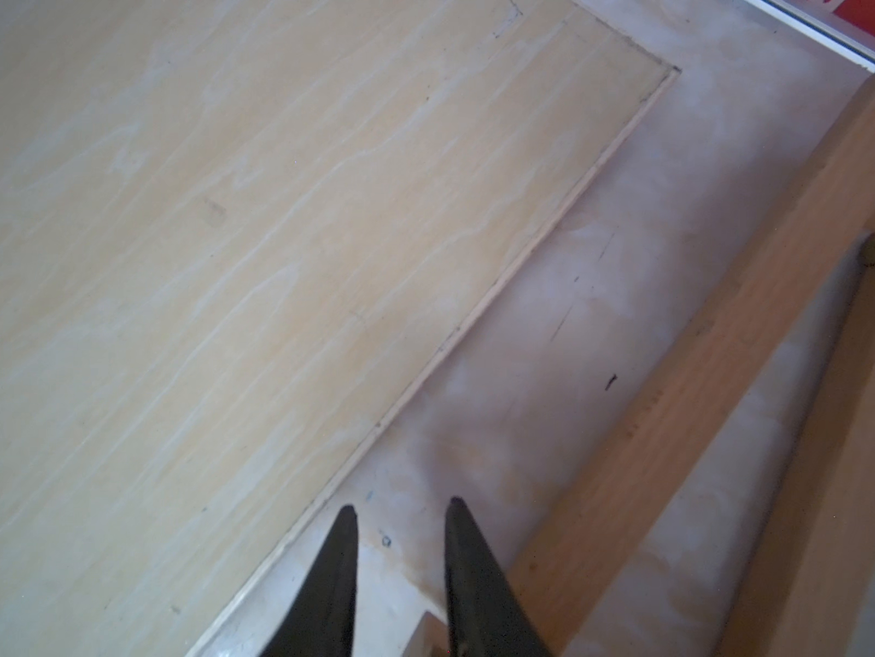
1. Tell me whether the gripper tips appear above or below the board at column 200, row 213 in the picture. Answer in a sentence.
The gripper tips appear below the board at column 200, row 213 in the picture.
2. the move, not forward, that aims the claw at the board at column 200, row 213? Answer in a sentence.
Move 74mm left and 60mm up to align with the board at column 200, row 213.
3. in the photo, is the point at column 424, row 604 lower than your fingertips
Yes.
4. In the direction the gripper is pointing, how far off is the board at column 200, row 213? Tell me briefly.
80mm along the approach axis.
